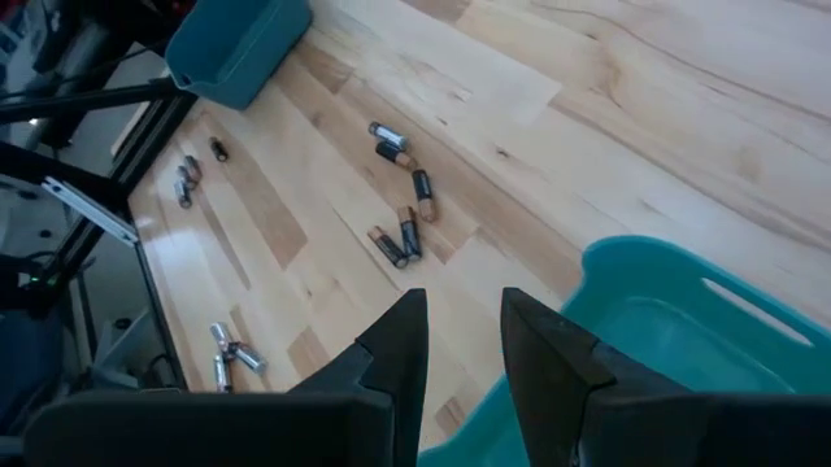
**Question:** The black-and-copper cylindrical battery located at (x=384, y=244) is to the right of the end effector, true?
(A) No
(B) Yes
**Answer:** A

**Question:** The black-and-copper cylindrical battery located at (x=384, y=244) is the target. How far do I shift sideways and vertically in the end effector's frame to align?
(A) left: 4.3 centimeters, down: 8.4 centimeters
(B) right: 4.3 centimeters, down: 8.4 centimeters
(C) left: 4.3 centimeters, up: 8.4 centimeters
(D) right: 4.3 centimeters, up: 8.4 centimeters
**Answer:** A

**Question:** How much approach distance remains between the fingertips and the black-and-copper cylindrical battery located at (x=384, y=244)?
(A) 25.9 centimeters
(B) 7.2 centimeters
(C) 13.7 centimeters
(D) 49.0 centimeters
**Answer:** A

